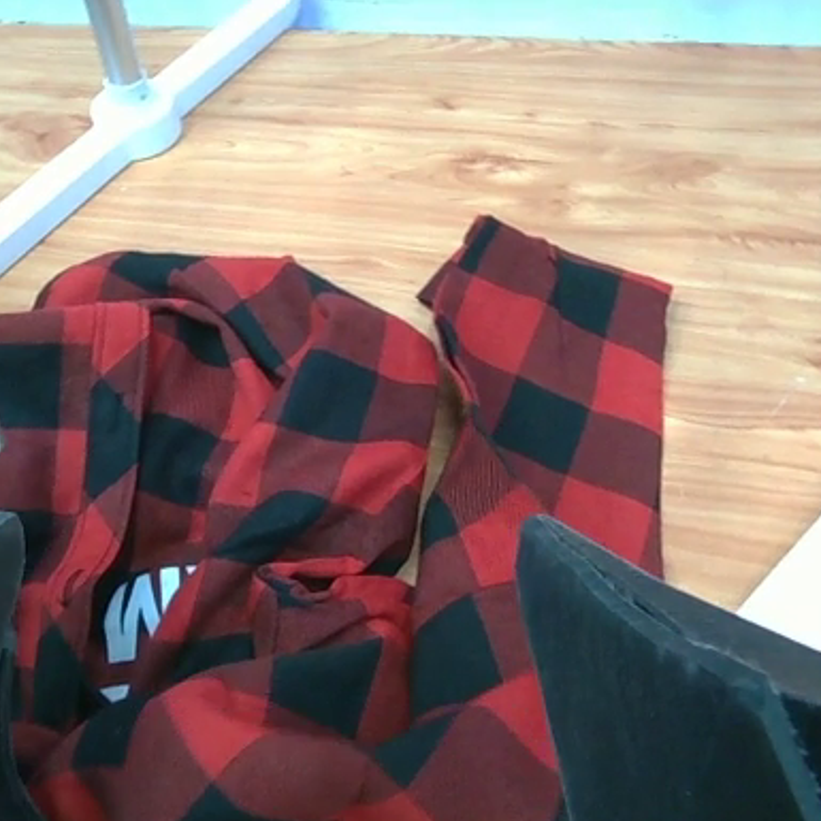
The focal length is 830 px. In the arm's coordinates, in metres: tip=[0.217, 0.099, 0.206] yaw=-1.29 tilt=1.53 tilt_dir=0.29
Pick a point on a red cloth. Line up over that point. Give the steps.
Red cloth: pixel (318, 766)
Where the gripper would land: (332, 752)
Gap right in the picture ≈ -0.004 m
Gap up in the picture ≈ -0.004 m
Picture right, in the arm's axes = (cos(yaw), sin(yaw)) = (cos(-1.29), sin(-1.29)) = (0.277, -0.961)
Picture up, in the arm's axes = (-sin(yaw), cos(yaw)) = (0.961, 0.277)
Move = gap right * picture right + gap up * picture up = -0.004 * (0.277, -0.961) + (-0.004) * (0.961, 0.277) = (-0.005, 0.003) m
Target = tip + move = (0.217, 0.099) + (-0.005, 0.003) = (0.212, 0.102) m
Distance to move = sqrt((-0.005)^2 + 0.003^2) = 0.006 m
Lined up already (within 0.02 m)? 0.006 < 0.02, so yes
